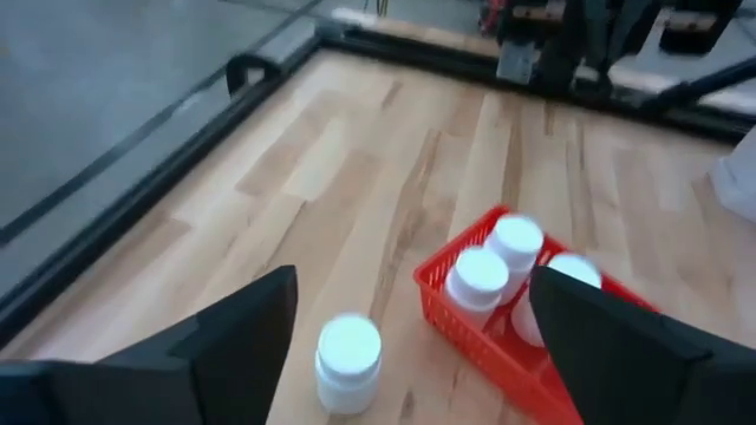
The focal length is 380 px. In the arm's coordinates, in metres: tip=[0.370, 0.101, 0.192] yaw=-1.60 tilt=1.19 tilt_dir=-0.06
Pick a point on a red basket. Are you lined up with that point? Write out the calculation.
Red basket: pixel (532, 393)
Going straight down, the gripper lands: below the image
Error right in the image ≈ 0.096 m
Error up in the image ≈ 0.033 m
Image right, in the arm's axes = (cos(yaw), sin(yaw)) = (cos(-1.60), sin(-1.60)) = (-0.029, -1.000)
Image up, in the arm's axes = (-sin(yaw), cos(yaw)) = (1.000, -0.029)
Move = error right × image right + error up × image up = 0.096 × (-0.029, -1.000) + 0.033 × (1.000, -0.029) = (0.030, -0.097) m
Goal = tip + move = (0.370, 0.101) + (0.030, -0.097) = (0.400, 0.004) m
Distance to move = √(0.030² + (-0.097)²) = 0.102 m
Lined up (within 0.02 m)? 0.102 ≥ 0.02, so no
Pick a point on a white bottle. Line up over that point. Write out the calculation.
White bottle: pixel (478, 273)
Going straight down, the gripper lands: below the image
Error right in the image ≈ 0.063 m
Error up in the image ≈ 0.095 m
Image right, in the arm's axes = (cos(yaw), sin(yaw)) = (cos(-1.60), sin(-1.60)) = (-0.029, -1.000)
Image up, in the arm's axes = (-sin(yaw), cos(yaw)) = (1.000, -0.029)
Move = error right × image right + error up × image up = 0.063 × (-0.029, -1.000) + 0.095 × (1.000, -0.029) = (0.093, -0.066) m
Goal = tip + move = (0.370, 0.101) + (0.093, -0.066) = (0.463, 0.035) m
Distance to move = √(0.093² + (-0.066)²) = 0.114 m
Already lined up (within 0.02 m)? 0.114 ≥ 0.02, so no
